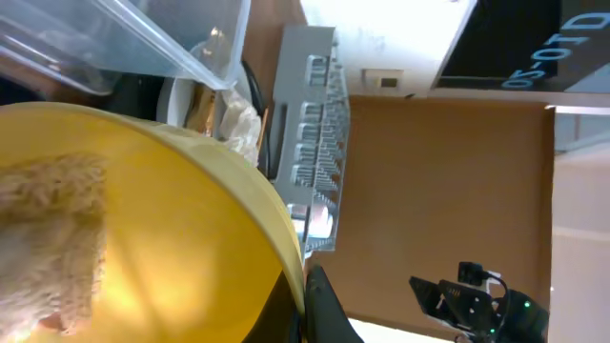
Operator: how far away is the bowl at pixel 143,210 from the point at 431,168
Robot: 43.9 inches
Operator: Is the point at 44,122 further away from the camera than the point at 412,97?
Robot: no
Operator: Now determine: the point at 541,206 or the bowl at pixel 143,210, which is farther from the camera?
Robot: the point at 541,206
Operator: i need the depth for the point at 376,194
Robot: 44.9 inches
